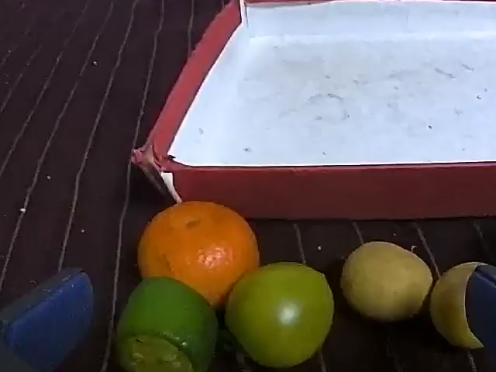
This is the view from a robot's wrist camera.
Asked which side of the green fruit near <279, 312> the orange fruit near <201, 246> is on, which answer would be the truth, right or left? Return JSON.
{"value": "left"}
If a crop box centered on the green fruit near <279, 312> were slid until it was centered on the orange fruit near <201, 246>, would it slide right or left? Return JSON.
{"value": "left"}
